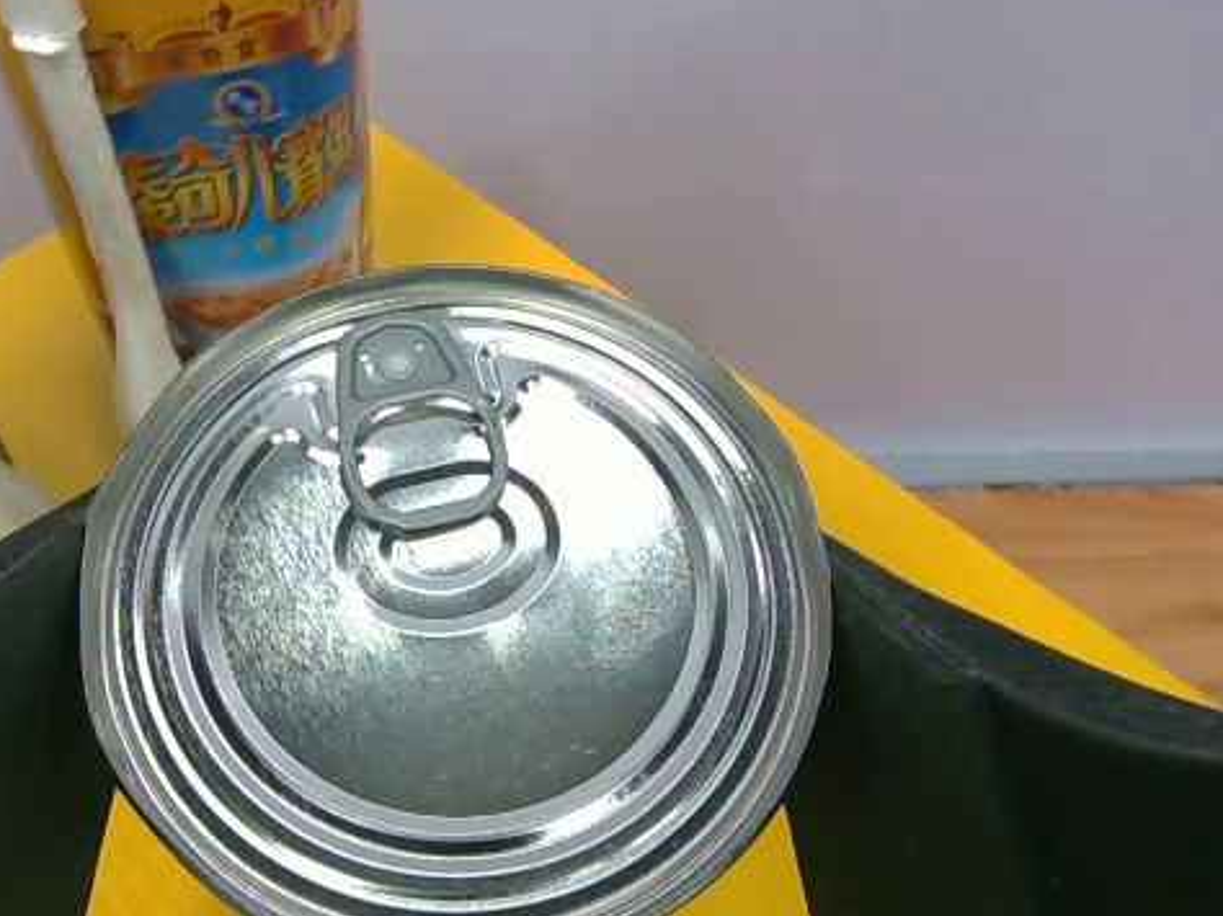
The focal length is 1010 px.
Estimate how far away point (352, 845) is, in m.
0.092
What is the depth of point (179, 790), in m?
0.095
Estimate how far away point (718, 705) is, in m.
0.098
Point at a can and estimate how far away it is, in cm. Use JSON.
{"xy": [455, 581], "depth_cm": 10.8}
